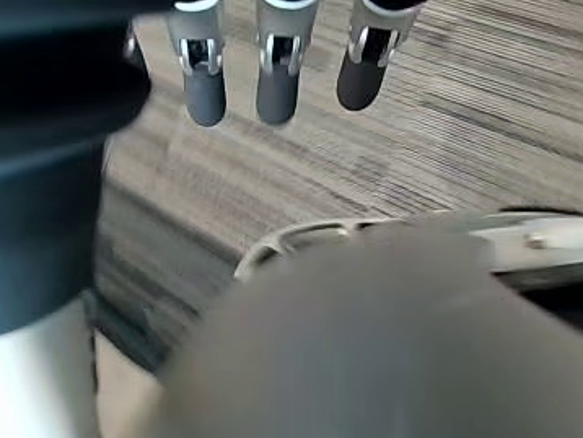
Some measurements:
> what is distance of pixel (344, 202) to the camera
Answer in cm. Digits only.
64.8
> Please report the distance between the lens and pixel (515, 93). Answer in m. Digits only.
0.571
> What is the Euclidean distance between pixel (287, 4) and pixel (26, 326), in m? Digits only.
0.113
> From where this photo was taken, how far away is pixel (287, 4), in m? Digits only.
0.140
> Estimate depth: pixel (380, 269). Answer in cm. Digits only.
12.8
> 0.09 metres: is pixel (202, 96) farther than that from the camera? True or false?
true
